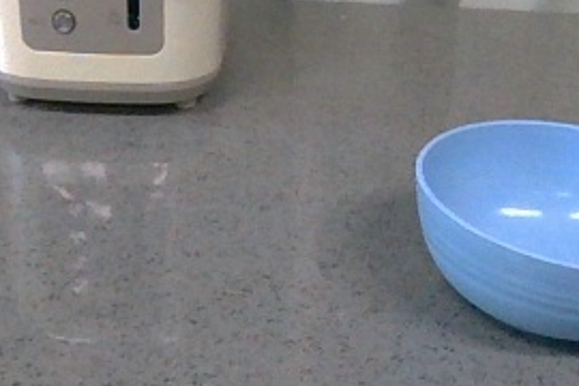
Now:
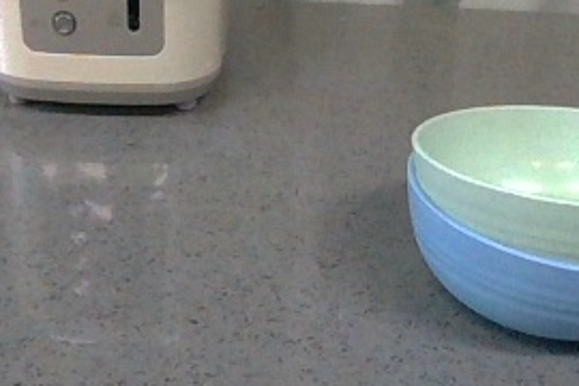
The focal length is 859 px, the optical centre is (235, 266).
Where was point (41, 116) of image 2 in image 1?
[41, 115]
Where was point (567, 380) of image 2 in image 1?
[567, 381]
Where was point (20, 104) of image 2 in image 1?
[19, 102]
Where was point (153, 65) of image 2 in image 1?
[153, 64]
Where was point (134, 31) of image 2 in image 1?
[133, 29]
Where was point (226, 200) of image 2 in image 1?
[225, 199]
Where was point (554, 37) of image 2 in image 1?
[554, 37]
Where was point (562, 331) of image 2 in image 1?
[563, 332]
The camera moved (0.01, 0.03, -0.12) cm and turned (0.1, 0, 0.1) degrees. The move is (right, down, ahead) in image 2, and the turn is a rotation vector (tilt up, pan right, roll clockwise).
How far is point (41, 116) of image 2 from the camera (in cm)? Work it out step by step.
Same point in image 1: (41, 115)
Lens distortion: small
Corrected for the turn = (41, 115) rotated by (-0.1, 0, -0.1) degrees = (41, 117)
Parallax in y = 117 - 116 = 1 px, too small to triangulate
Depth ≈ 54.1 cm
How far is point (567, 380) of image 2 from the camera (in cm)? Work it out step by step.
Same point in image 1: (567, 381)
Lens distortion: small
Corrected for the turn = (567, 381) rotated by (-0.1, 0, -0.1) degrees = (567, 382)
Parallax in y = 382 - 380 = 2 px, too small to triangulate
Depth ≈ 34.0 cm
